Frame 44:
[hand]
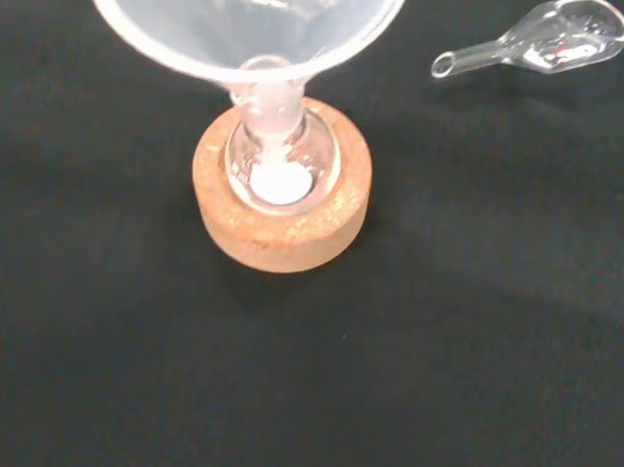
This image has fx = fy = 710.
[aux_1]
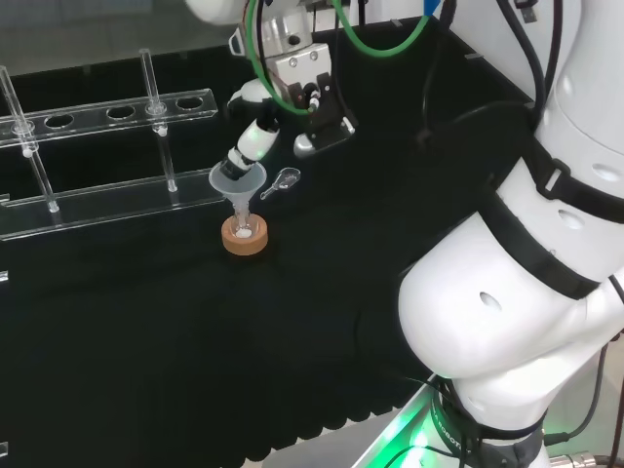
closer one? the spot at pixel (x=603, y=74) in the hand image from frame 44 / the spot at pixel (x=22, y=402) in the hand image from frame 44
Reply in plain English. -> Measured from the camera, the closer of the spot at pixel (x=603, y=74) in the hand image from frame 44 and the spot at pixel (x=22, y=402) in the hand image from frame 44 is the spot at pixel (x=22, y=402) in the hand image from frame 44.
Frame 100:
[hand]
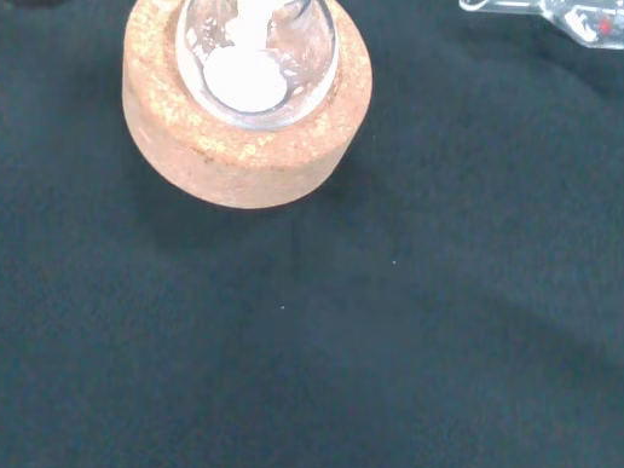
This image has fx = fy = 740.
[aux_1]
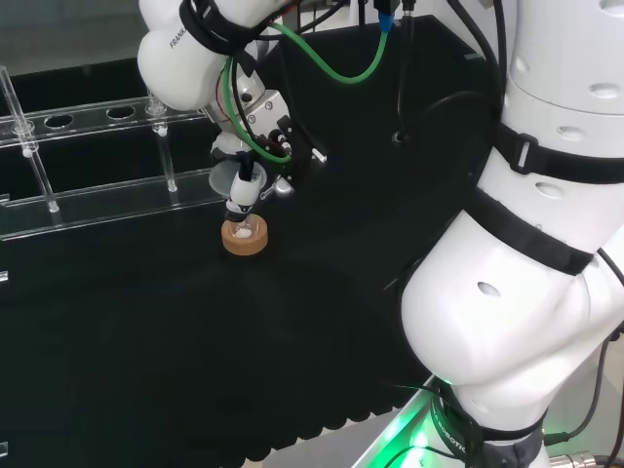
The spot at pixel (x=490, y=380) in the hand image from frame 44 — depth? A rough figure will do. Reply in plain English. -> Along the camera's viewing axis, the spot at pixel (x=490, y=380) in the hand image from frame 44 is 297 millimeters out.
